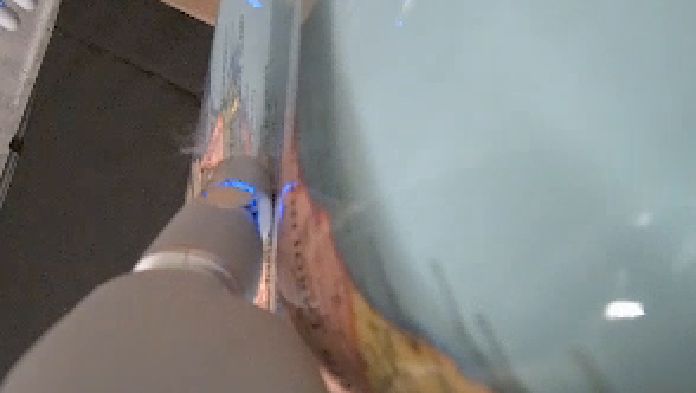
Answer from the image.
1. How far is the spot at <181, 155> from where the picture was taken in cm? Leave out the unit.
86.2
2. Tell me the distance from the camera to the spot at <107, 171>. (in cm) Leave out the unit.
91.2
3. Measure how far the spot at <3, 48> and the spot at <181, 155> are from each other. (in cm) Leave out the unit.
39.2
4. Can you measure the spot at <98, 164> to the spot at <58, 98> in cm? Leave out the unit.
15.7
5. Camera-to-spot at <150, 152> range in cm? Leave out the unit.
88.4
